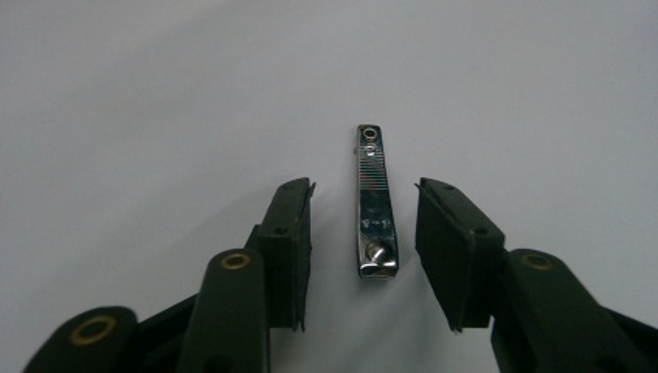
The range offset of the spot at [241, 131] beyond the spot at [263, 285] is 70 mm.
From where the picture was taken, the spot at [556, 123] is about 145 mm away.
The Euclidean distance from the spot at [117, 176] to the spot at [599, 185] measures 186 mm.
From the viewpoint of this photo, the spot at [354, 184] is 126 mm away.
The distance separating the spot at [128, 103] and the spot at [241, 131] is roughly 46 mm.
